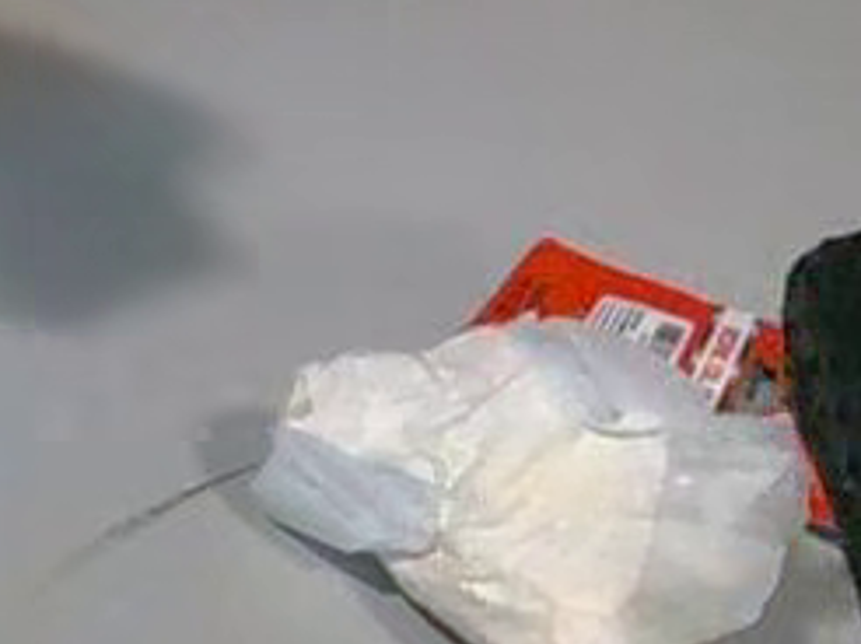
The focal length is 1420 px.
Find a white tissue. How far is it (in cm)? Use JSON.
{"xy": [551, 491], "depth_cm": 19.8}
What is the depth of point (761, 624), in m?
0.218
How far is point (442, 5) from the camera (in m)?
0.391
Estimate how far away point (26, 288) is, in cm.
25.0
